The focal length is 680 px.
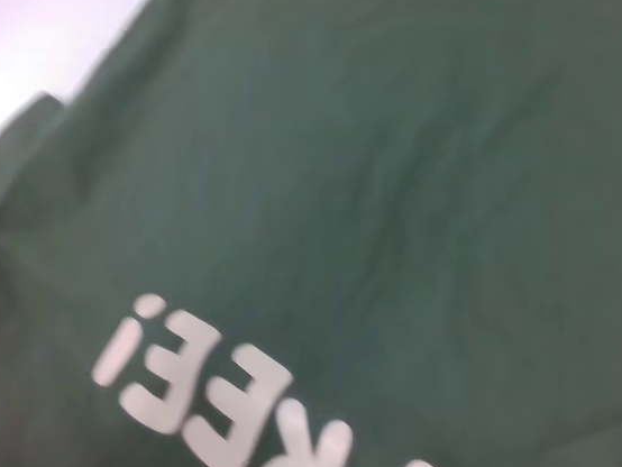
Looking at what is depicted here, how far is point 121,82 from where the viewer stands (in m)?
0.45

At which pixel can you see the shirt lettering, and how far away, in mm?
[246, 424], 290 mm

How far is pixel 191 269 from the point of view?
347 millimetres

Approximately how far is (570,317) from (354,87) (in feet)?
0.58

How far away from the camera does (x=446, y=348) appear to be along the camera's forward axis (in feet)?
0.91

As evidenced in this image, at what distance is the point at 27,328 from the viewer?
0.36 meters

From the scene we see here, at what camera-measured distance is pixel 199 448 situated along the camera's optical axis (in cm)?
29.3

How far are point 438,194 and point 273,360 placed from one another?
109 millimetres

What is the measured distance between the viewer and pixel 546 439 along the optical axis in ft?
0.80

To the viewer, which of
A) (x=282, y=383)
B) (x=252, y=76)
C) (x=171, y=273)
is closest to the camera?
(x=282, y=383)

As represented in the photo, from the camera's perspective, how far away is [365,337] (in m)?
0.29

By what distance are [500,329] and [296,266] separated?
0.332 ft

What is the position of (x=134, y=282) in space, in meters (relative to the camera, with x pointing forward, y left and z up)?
(0.355, 0.091, -0.025)

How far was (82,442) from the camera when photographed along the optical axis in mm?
317

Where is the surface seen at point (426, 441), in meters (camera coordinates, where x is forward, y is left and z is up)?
(0.259, -0.044, -0.080)

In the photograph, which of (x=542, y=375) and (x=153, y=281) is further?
(x=153, y=281)

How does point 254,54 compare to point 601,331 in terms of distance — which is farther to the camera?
point 254,54

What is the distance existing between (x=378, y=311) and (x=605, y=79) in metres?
0.15
